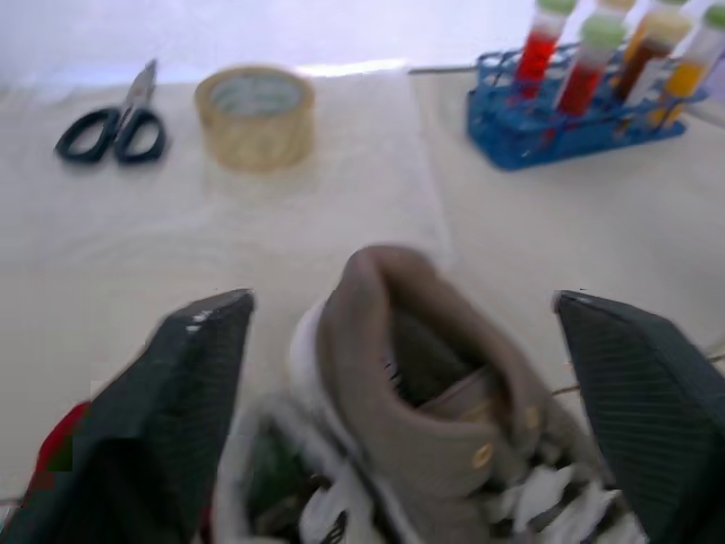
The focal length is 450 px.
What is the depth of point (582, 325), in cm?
9.1
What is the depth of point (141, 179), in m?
0.340
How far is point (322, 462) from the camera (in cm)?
17.3
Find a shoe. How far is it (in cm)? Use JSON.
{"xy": [471, 456], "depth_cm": 15.4}
